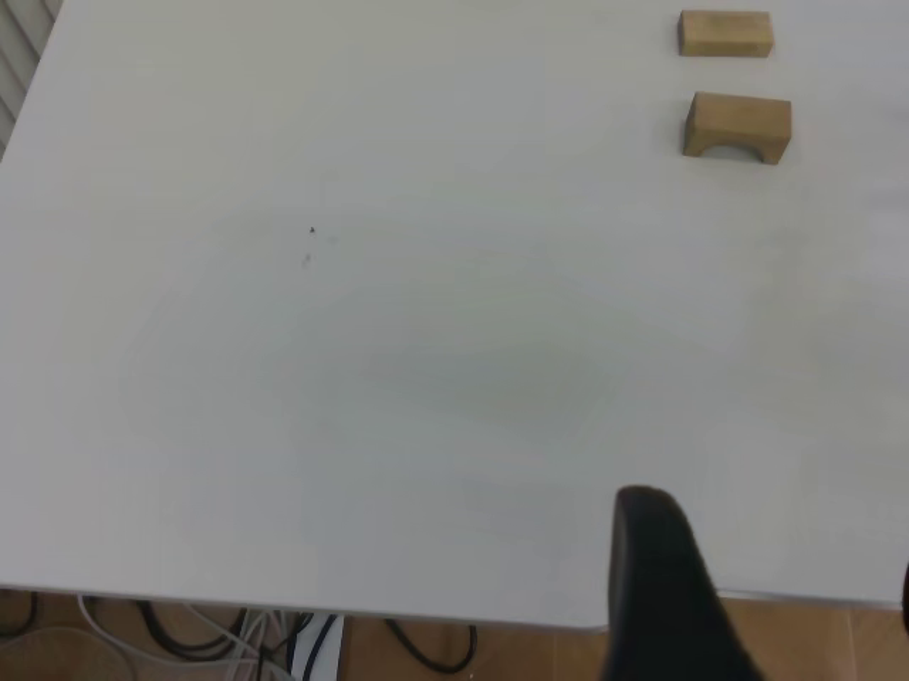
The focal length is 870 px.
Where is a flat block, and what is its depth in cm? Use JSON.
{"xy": [725, 31], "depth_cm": 59.4}
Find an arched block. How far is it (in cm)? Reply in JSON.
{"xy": [737, 126], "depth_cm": 54.3}
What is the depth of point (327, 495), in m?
0.472
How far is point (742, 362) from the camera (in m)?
0.502
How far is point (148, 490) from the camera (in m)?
0.477
